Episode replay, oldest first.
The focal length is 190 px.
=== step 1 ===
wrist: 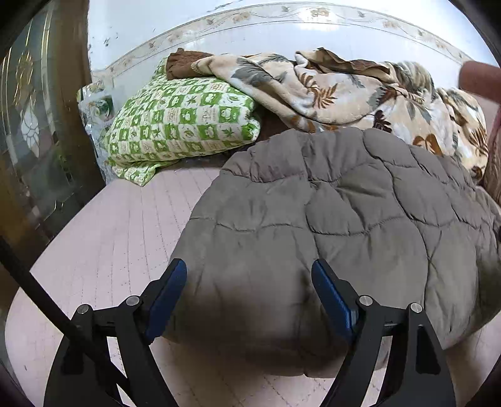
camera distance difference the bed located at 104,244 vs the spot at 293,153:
57 mm
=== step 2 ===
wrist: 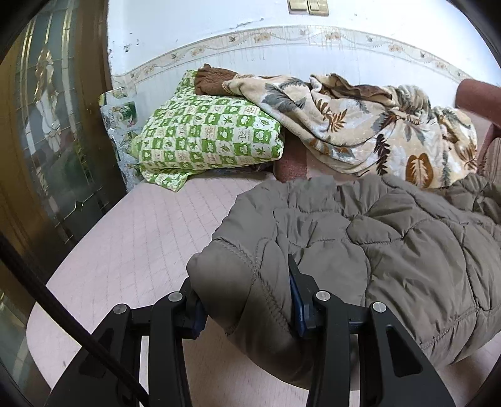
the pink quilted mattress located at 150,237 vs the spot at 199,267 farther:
the pink quilted mattress located at 150,237
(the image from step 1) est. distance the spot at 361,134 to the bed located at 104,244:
477 mm
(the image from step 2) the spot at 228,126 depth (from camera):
462 mm
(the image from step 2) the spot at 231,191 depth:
526 mm
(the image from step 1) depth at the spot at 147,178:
476 mm
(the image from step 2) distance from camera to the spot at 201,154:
516 mm
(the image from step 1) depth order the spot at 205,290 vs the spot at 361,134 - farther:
the spot at 361,134
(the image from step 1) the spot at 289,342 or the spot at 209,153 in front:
the spot at 289,342
